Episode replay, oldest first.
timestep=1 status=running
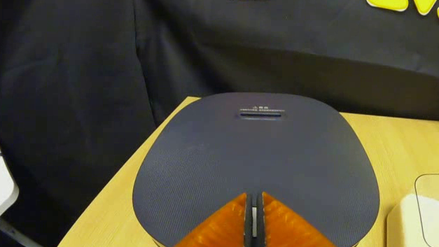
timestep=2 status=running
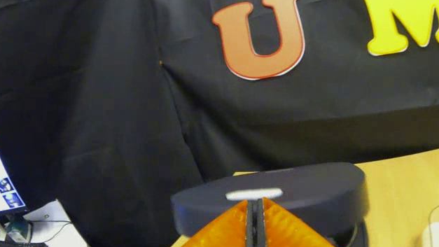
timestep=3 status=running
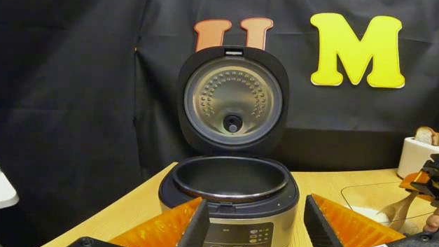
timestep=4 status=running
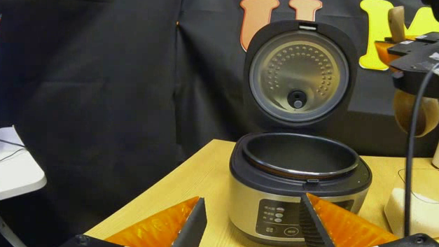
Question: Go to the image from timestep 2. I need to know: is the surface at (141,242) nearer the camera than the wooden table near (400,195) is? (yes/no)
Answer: no

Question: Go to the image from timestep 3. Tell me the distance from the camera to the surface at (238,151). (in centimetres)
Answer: 45.1 centimeters

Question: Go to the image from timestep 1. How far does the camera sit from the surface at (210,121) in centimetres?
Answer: 23.9 centimeters

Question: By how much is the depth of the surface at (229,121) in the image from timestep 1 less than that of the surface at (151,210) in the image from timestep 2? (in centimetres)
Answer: 61.7 centimeters

